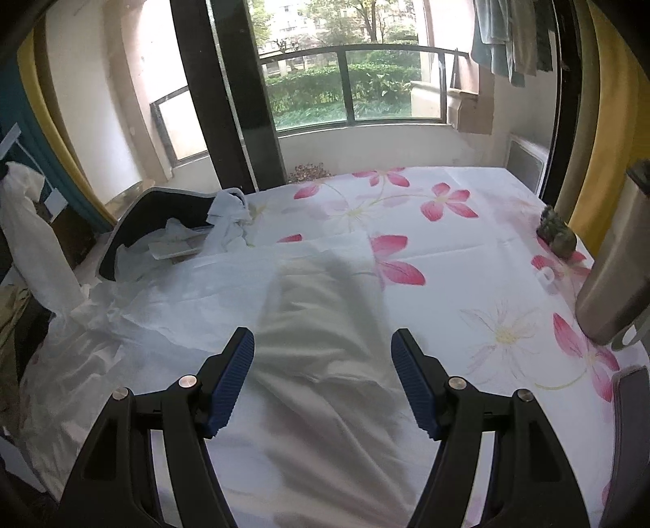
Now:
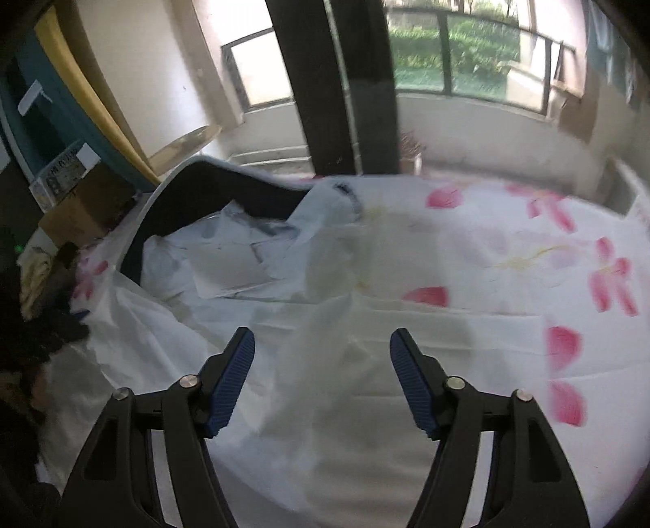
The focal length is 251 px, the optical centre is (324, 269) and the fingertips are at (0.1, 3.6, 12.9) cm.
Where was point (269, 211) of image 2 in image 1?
[195, 222]
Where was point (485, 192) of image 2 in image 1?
[337, 181]
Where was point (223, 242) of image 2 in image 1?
[169, 238]
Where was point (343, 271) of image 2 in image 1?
[239, 240]
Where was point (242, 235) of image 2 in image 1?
[180, 232]
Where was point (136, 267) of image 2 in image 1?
[110, 269]
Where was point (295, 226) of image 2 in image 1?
[211, 223]
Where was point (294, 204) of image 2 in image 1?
[208, 207]
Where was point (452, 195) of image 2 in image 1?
[312, 189]
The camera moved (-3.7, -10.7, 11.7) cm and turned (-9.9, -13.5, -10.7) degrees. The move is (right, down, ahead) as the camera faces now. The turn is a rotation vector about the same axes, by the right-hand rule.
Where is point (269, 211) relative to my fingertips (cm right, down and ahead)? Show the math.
In image 1: (195, 222)
Lens distortion: too large to triangulate
Depth by eye ≈ 22.0 cm
Right of the camera ≈ -5.0 cm
Down from the camera ≈ -5.3 cm
Offset = (right, down, depth) - fingertips = (-5.0, -5.3, 22.0) - (0.1, 3.6, 12.9) = (-5.1, -8.9, 9.1) cm
Between the fingers? no
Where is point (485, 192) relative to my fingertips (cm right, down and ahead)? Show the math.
In image 1: (337, 181)
Lens distortion: too large to triangulate
Depth by eye ≈ 22.4 cm
Right of the camera ≈ 17.7 cm
Down from the camera ≈ -8.5 cm
Offset = (right, down, depth) - fingertips = (17.7, -8.5, 22.4) - (0.1, 3.6, 12.9) = (17.6, -12.1, 9.5) cm
Between the fingers? no
